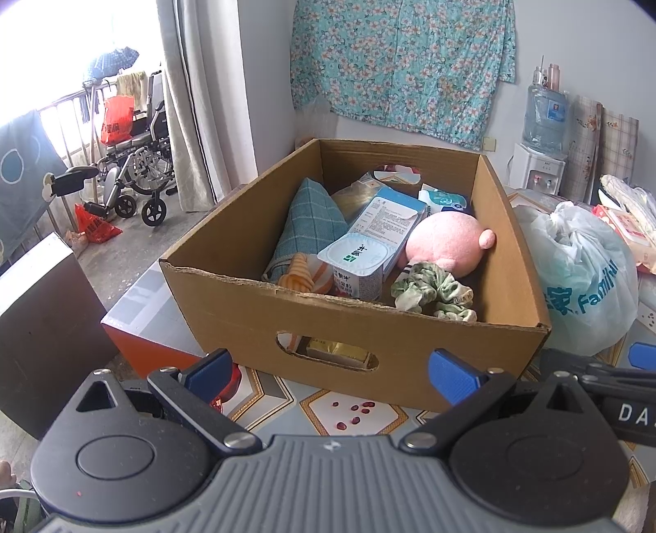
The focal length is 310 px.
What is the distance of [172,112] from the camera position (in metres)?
1.261

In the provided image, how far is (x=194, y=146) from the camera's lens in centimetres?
137.3

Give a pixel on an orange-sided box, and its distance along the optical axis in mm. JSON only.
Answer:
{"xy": [148, 323], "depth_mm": 391}

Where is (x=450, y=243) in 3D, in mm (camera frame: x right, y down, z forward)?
(128, -40, 322)

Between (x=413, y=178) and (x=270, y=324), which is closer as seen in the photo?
(x=270, y=324)

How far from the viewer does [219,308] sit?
237 mm

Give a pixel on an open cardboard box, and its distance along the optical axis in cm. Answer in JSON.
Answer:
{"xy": [356, 323], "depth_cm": 19.9}

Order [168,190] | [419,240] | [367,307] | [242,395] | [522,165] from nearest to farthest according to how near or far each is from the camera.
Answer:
1. [367,307]
2. [242,395]
3. [419,240]
4. [522,165]
5. [168,190]

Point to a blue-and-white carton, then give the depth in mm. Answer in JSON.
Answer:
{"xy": [390, 219], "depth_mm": 402}

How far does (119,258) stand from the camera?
1397 mm

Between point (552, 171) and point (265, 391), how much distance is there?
180.1 centimetres

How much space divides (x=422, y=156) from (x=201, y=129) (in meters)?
1.310

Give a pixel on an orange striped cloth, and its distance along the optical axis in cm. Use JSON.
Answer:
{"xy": [301, 276], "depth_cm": 31.7}

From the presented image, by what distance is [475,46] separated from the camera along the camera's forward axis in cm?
123.3

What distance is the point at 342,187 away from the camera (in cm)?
54.8

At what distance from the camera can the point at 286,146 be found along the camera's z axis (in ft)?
5.861

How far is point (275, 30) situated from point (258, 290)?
1.794 meters

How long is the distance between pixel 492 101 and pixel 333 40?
1.000 meters

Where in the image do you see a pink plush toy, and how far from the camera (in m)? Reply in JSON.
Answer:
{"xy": [444, 243], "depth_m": 0.327}

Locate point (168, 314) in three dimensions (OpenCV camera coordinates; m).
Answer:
(-0.243, 0.051, 0.408)

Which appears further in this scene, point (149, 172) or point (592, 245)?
point (149, 172)

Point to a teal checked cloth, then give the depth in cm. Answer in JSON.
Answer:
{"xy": [310, 223], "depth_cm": 39.8}

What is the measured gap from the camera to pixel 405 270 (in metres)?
0.340
